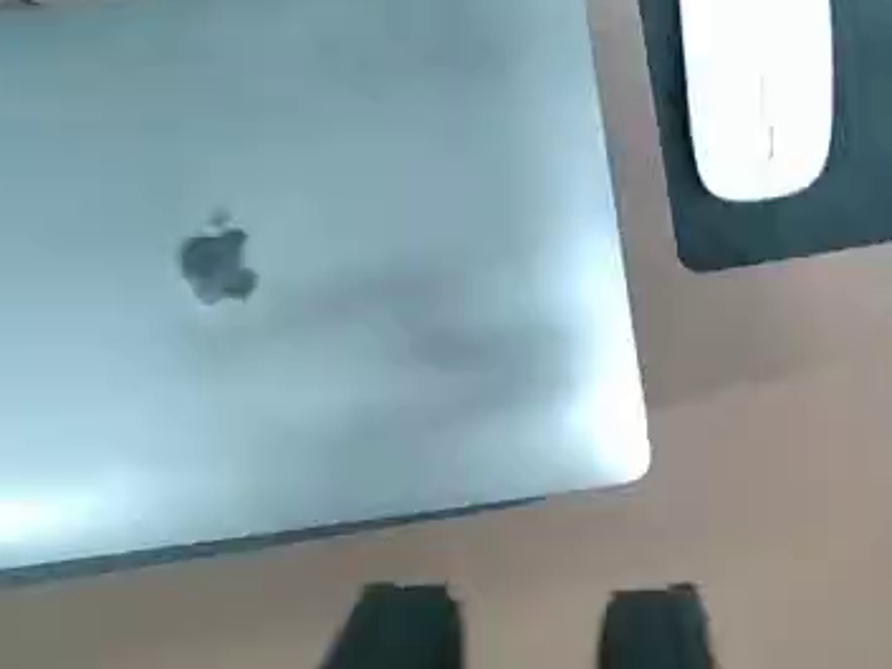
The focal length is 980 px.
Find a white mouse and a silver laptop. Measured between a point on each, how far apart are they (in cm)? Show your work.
White mouse: at (756, 8), depth ≈ 37.3 cm
Silver laptop: at (246, 256), depth ≈ 37.0 cm
Gap in the image plane ≈ 21.6 cm
Depth gap = 37.3 − 37.0 = 0.3 cm
Total distance = √(gap in the image plane² + depth gap²) = √(21.6² + 0.3²) = 21.6 cm
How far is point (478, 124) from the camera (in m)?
0.366
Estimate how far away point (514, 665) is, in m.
0.515
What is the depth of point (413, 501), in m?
0.369
